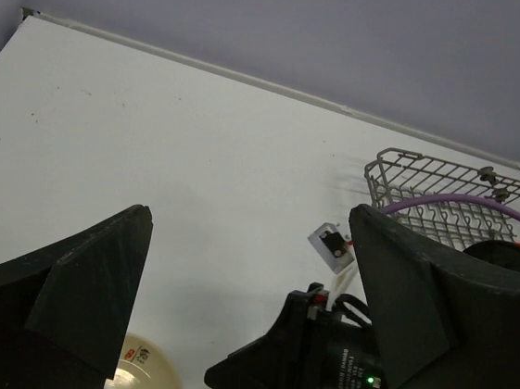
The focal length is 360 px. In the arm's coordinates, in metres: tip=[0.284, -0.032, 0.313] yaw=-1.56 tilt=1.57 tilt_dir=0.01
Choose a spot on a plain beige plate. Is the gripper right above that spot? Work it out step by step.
Plain beige plate: pixel (144, 366)
Going straight down, the gripper lands at: (155, 358)
Error right in the image ≈ -0.010 m
Error up in the image ≈ -0.008 m
Image right, in the arm's axes = (cos(yaw), sin(yaw)) = (cos(-1.56), sin(-1.56)) = (0.011, -1.000)
Image up, in the arm's axes = (-sin(yaw), cos(yaw)) = (1.000, 0.011)
Move = error right · image right + error up · image up = -0.010 · (0.011, -1.000) + (-0.008) · (1.000, 0.011) = (-0.008, 0.010) m
Target = tip + move = (0.284, -0.032) + (-0.008, 0.010) = (0.276, -0.022) m
Length of the move = √((-0.008)² + 0.010²) = 0.013 m
Lined up (within 0.02 m)? 0.013 < 0.02, so yes
